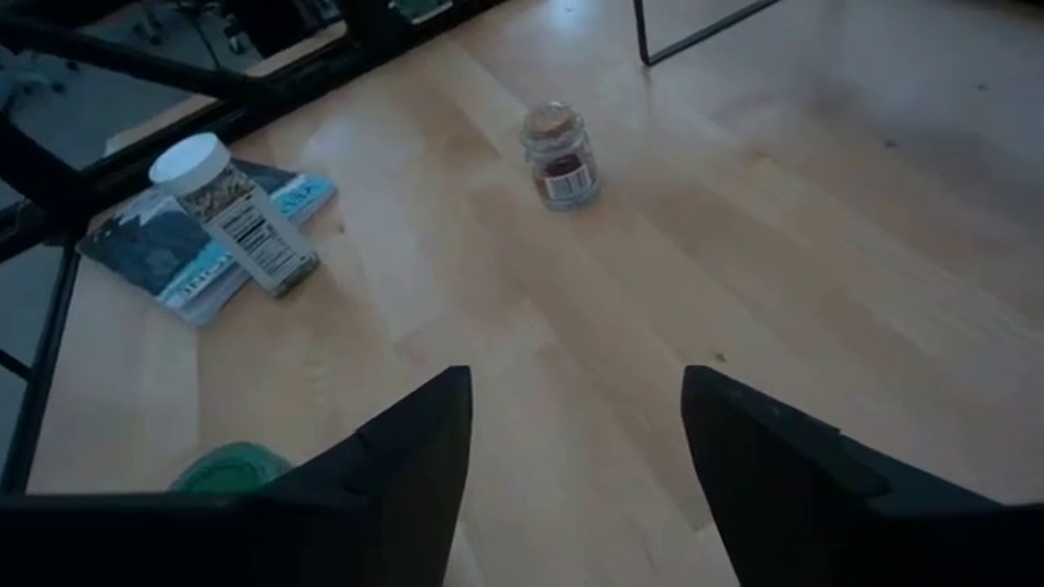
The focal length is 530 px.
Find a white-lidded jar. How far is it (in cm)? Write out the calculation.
Pixel: (193, 172)
Edges: (212, 237), (262, 187)
Apparent size = √((262 - 212)² + (237 - 187)²) = 71 px
Actual size ≈ 4.3 cm
Depth = focal length · actual size / apparent size = 530 · 4.3 / 71 = 32.1 cm
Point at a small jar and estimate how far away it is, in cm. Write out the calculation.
Pixel: (557, 144)
Edges: (544, 105), (575, 207)
Apparent size = √((575 - 544)² + (207 - 105)²) = 107 px
Actual size ≈ 6.6 cm
Depth = focal length · actual size / apparent size = 530 · 6.6 / 107 = 32.7 cm
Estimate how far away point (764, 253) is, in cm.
28.7
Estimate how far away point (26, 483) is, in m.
0.335
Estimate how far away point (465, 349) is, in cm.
30.3
